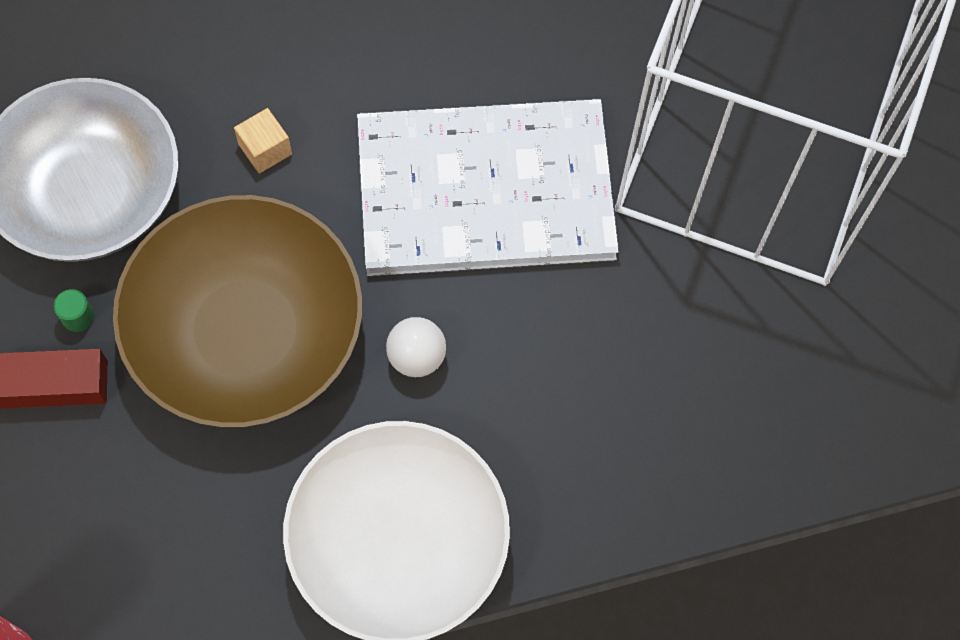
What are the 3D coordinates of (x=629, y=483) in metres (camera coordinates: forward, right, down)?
(1.039, 0.099, 0.108)

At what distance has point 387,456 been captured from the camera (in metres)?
1.029

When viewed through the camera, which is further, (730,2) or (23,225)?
(730,2)

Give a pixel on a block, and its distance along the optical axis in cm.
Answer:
(263,140), 109.2 cm

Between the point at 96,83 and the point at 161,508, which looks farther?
the point at 96,83

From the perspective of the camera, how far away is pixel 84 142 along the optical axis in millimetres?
1115

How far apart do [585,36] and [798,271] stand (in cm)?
23.5

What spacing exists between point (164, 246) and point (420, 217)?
0.175 m

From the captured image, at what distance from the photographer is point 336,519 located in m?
1.022

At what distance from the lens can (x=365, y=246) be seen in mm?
1080

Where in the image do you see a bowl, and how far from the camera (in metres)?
[396,532], 1.021 metres

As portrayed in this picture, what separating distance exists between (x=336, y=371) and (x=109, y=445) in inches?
6.38

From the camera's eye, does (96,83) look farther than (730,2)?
No

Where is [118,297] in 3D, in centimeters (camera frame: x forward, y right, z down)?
(103.4, -23.7, -1.5)

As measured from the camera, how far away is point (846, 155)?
1.125 meters

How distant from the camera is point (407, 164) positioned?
1102mm

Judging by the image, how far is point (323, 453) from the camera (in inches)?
39.59

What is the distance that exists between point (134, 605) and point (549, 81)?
467 mm

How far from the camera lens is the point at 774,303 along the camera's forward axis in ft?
3.560
